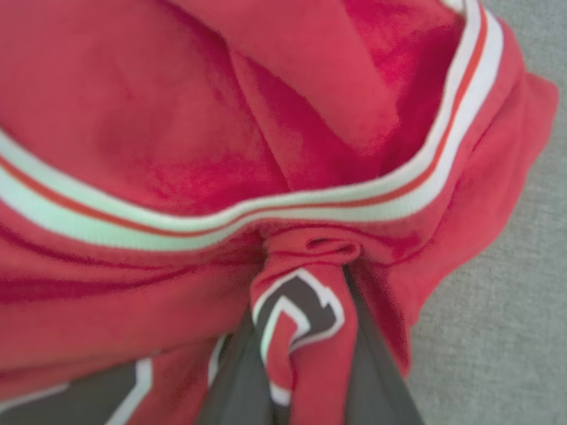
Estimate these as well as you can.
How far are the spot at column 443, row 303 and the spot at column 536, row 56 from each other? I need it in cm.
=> 10.8 centimetres
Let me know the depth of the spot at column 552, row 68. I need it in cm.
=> 10.6 centimetres
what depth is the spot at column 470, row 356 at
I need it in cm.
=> 8.7 centimetres
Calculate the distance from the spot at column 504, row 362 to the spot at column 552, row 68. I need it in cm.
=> 11.8 centimetres
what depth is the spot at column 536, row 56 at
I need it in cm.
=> 10.7 centimetres
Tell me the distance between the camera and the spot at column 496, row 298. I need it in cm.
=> 9.0 centimetres
